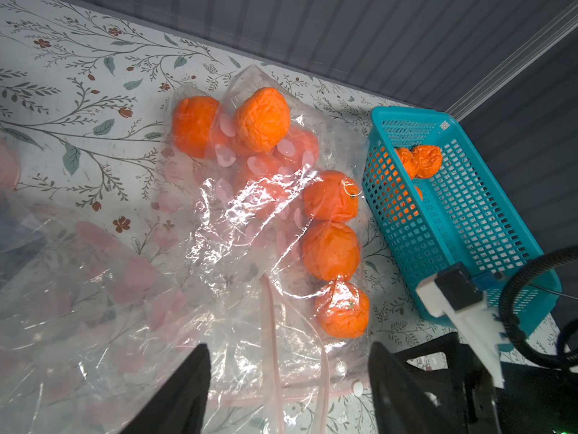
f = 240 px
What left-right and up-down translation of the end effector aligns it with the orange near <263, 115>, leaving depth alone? Left: 2.6 centimetres, up: 6.2 centimetres.
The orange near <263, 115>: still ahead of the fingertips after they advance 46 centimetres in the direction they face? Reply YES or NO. NO.
